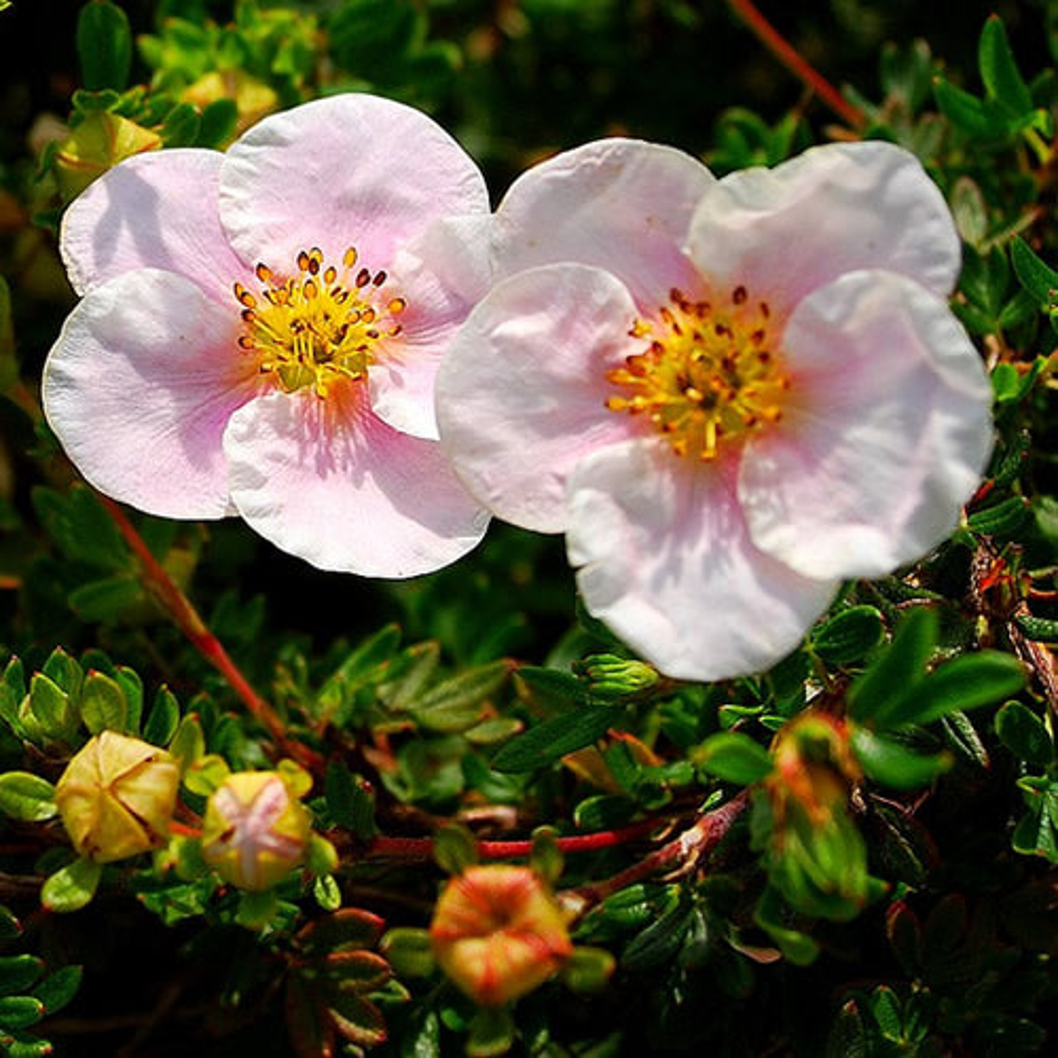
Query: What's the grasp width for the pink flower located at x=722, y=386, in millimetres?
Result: 34mm.
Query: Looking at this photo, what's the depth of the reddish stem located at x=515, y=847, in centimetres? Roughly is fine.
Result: 15cm.
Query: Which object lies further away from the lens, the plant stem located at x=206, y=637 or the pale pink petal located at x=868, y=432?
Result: The plant stem.
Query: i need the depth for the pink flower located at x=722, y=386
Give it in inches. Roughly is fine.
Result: 6in.
